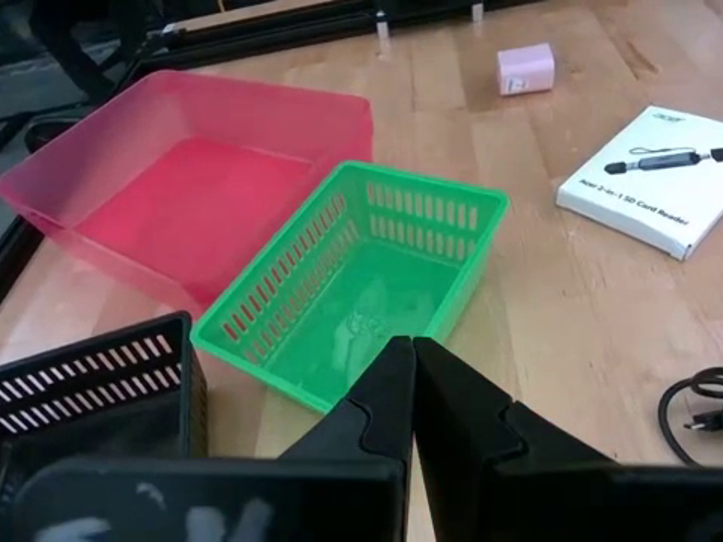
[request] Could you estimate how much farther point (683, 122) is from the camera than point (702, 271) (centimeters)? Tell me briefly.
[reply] The distance from the camera to point (683, 122) exceeds that to point (702, 271) by 6.4 cm.
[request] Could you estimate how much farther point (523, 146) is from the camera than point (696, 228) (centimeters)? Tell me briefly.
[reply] The distance from the camera to point (523, 146) exceeds that to point (696, 228) by 10.2 cm.
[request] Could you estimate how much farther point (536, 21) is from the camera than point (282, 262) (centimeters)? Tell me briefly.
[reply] The distance from the camera to point (536, 21) exceeds that to point (282, 262) by 23.1 cm.
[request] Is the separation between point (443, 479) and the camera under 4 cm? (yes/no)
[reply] No
